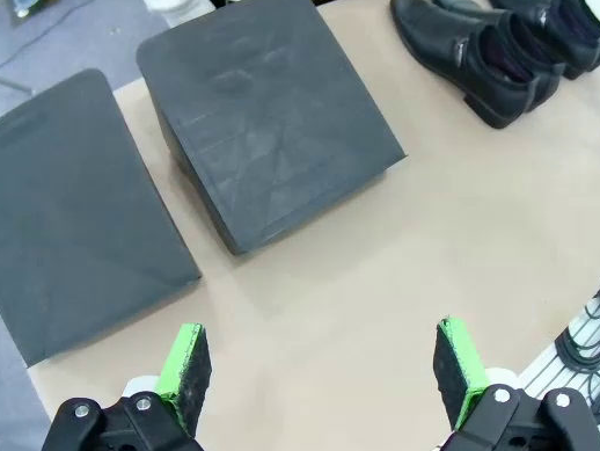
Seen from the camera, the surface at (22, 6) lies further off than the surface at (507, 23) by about 92.0 cm.
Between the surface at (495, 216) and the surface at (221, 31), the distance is 41.1 cm.
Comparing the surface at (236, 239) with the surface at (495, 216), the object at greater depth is the surface at (495, 216).
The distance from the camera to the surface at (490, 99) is 51.4 cm.
